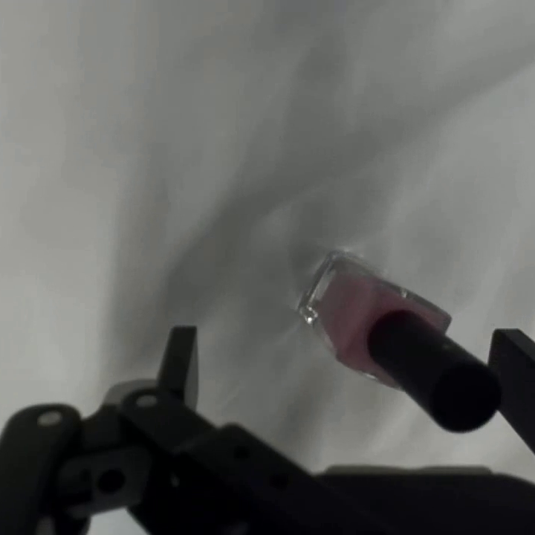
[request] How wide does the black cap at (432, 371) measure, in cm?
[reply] 1.7
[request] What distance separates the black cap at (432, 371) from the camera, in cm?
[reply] 12.4
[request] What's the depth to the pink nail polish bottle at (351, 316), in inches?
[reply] 6.2
